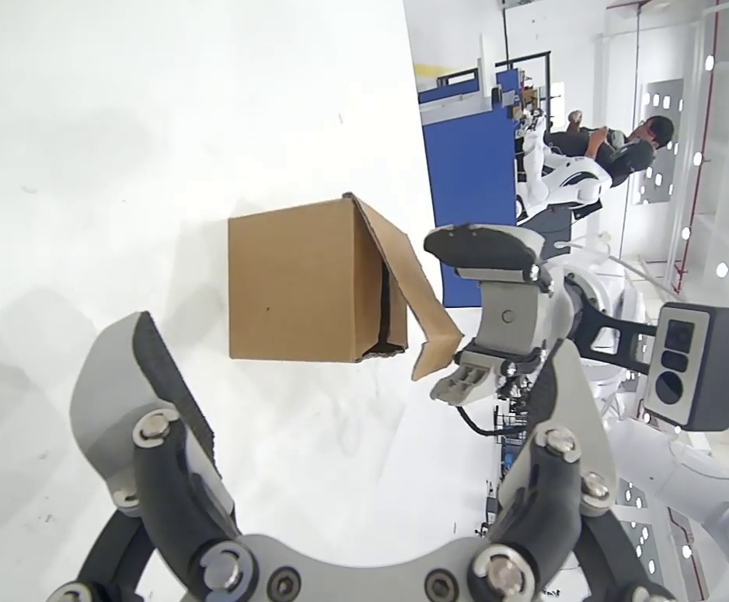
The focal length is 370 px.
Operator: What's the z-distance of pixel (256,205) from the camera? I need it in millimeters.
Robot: 237 mm
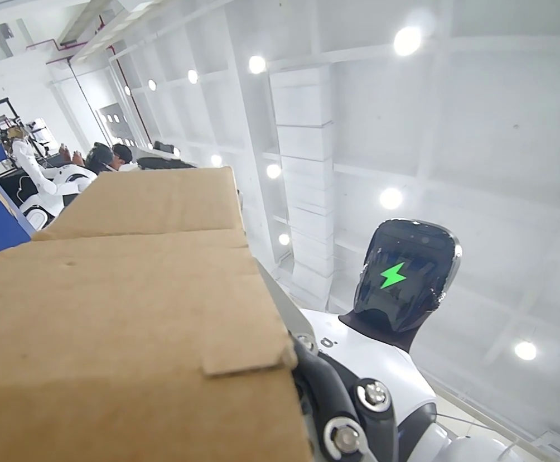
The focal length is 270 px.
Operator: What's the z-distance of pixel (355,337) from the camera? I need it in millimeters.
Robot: 433 mm
